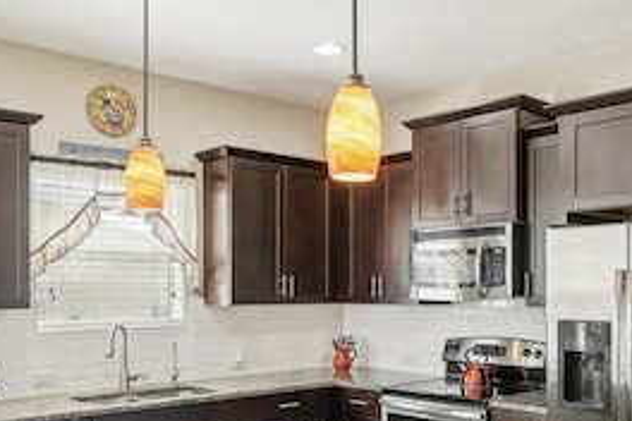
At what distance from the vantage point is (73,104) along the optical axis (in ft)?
14.6

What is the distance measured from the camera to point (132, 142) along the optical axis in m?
4.67

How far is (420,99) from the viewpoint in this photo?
5337mm

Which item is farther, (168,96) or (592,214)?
(168,96)

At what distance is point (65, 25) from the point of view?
402cm

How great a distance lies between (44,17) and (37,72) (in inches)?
20.2

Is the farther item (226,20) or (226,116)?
(226,116)

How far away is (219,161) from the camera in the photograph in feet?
15.7

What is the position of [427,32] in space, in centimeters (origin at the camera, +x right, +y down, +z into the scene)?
(61, -94, 408)

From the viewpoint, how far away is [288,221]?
4947 mm

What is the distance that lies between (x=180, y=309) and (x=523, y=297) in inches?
85.0

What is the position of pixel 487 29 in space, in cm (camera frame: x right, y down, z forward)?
(92, -95, 402)

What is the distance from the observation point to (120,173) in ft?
15.0

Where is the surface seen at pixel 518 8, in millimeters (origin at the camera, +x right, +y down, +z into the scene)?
(1007, -982, 3711)

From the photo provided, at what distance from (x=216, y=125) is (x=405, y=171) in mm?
1294

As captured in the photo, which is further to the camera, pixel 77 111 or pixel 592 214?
pixel 77 111

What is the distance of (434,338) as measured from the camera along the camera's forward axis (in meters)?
4.91

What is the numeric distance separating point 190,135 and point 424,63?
1.56 meters

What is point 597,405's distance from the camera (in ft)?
10.1

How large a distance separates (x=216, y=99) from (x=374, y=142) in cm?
331

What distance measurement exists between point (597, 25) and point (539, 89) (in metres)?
0.66
